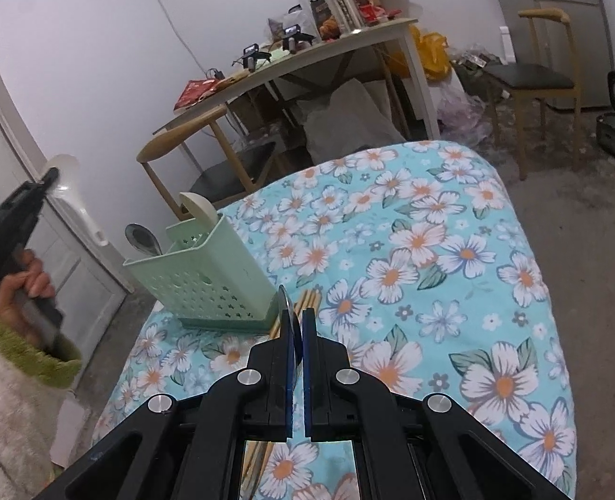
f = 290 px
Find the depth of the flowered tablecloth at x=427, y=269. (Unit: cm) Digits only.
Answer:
29
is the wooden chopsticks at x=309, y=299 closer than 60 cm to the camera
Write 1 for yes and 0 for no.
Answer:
1
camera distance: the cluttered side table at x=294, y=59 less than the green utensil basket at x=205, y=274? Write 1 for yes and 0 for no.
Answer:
0
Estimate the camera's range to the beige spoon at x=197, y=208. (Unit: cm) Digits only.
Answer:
27
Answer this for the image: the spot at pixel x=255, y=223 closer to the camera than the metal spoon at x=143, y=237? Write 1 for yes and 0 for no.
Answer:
0
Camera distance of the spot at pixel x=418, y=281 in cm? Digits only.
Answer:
29
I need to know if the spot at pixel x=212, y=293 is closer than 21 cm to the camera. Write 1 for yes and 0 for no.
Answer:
0
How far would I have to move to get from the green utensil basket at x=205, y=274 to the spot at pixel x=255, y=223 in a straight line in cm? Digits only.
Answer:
26
